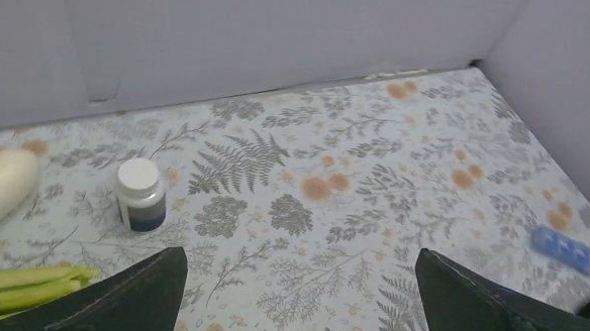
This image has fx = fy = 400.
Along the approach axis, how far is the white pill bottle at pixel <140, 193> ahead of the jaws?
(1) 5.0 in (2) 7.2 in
2
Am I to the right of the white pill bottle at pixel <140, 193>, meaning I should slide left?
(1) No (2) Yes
2
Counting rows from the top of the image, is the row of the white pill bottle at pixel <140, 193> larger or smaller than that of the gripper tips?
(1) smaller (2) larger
1
